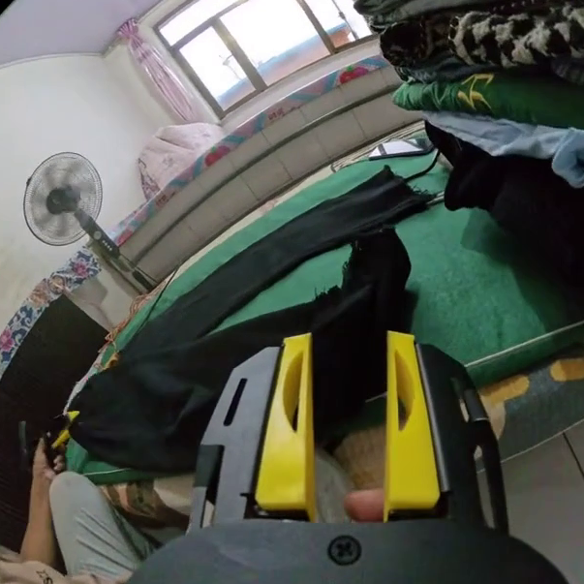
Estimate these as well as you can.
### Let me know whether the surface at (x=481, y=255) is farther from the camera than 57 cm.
No

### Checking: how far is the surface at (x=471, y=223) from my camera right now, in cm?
Approximately 35.2 cm.

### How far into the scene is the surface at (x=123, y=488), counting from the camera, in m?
0.442 m from the camera.

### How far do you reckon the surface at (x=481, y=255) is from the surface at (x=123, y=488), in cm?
Looks like 78.5 cm.

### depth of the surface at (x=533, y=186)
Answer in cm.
16.2 cm, roughly.

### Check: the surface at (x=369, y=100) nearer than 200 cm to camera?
Yes

